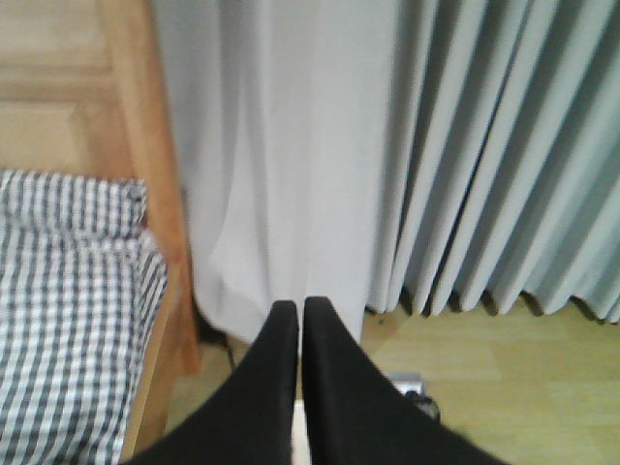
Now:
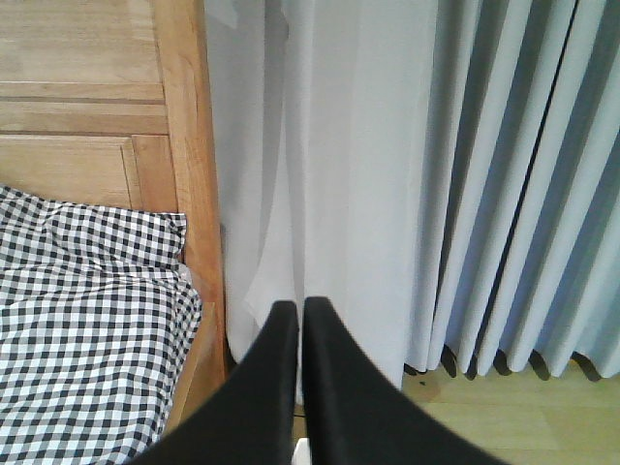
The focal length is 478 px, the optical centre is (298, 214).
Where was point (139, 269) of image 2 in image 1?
[99, 241]
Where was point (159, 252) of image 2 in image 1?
[118, 222]
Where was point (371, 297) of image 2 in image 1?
[333, 254]
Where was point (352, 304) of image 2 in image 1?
[314, 261]
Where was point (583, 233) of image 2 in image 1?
[537, 185]
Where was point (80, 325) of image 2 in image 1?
[42, 306]
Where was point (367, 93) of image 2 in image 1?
[329, 55]
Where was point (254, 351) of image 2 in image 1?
on the gripper
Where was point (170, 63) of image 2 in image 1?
[115, 29]
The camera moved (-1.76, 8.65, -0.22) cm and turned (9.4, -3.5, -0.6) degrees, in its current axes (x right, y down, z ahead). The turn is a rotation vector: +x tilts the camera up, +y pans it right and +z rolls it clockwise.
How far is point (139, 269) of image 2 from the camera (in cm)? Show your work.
In image 1: (99, 241)
Lens distortion: small
With the camera's turn undone = (99, 241) rotated by (-9.4, 3.5, 0.6) degrees = (128, 318)
Parallax in y = 318 − 269 = 49 px
Pixels from centre = 318 − 214 = 104 px
Depth = (focal length × move down − pixels from centre × move ahead) ÷ parallax = (478 × 8.65 − 104 × (-0.22)) ÷ 49 = (4134.7 − (-22.88)) ÷ 49 = 4157.58 ÷ 49 = 84.8 cm
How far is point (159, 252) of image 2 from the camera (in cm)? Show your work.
In image 1: (118, 222)
Lens distortion: small
With the camera's turn undone = (118, 222) rotated by (-9.4, 3.5, 0.6) degrees = (148, 299)
Parallax in y = 299 − 252 = 47 px
Pixels from centre = 299 − 214 = 85 px
Depth = (focal length × move down − pixels from centre × move ahead) ÷ parallax = (478 × 8.65 − 85 × (-0.22)) ÷ 47 = (4134.7 − (-18.7)) ÷ 47 = 4153.4 ÷ 47 = 88.4 cm
